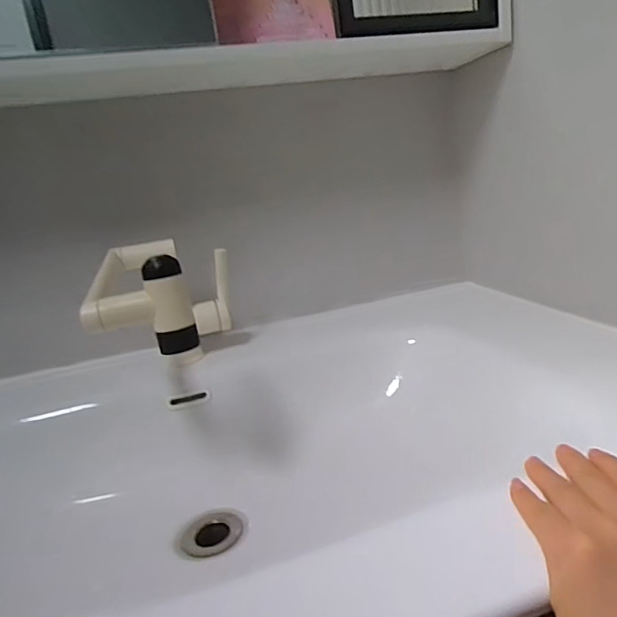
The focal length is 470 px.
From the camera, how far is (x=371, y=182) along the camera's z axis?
71.5 cm

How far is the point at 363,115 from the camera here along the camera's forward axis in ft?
2.250

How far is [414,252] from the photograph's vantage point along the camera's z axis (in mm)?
737

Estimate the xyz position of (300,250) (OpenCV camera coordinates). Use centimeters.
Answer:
(-1.0, -8.4, 69.1)

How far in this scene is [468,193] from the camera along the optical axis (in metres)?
0.708

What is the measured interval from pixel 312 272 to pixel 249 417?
0.233m

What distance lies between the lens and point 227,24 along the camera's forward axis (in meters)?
0.540

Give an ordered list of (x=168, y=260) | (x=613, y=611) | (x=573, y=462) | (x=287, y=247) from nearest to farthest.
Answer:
(x=613, y=611)
(x=573, y=462)
(x=168, y=260)
(x=287, y=247)

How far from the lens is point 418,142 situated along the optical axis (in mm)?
708

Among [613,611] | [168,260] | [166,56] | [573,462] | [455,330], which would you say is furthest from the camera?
[455,330]

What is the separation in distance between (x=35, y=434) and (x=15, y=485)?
0.066m

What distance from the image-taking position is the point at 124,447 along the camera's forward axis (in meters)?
0.734

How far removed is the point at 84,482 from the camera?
2.144ft

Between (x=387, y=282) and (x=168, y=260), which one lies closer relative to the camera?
(x=168, y=260)

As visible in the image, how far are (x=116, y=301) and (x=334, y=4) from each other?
1.305 feet

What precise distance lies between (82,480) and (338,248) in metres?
0.478

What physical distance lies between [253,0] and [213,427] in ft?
1.652

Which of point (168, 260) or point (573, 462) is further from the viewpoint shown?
point (168, 260)

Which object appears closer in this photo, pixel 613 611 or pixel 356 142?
pixel 613 611

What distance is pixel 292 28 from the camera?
1.837 feet

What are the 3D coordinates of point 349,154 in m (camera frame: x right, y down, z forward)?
(0.061, -0.229, 0.699)

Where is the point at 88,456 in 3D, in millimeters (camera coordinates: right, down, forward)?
(-294, 199, 644)

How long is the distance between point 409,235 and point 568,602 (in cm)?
57.5
